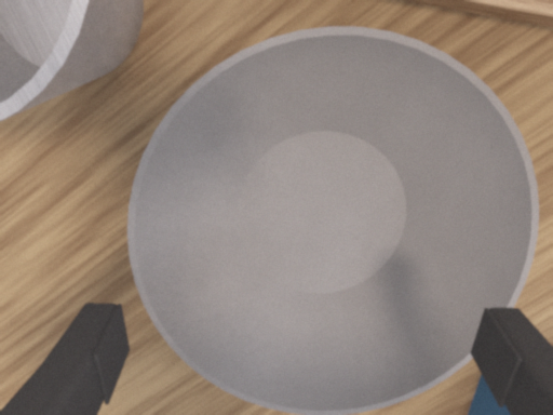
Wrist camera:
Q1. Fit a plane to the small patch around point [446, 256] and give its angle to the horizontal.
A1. 44 degrees

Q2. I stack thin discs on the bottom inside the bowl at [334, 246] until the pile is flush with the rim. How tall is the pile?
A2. 3.5 cm

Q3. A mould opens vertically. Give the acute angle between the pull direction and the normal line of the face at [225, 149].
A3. 44 degrees

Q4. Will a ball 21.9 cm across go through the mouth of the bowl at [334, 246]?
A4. no

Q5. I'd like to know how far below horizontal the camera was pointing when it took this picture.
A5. 74 degrees

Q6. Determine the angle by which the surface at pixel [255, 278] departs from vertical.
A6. 49 degrees

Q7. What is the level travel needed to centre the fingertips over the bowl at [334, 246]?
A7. 1.7 cm

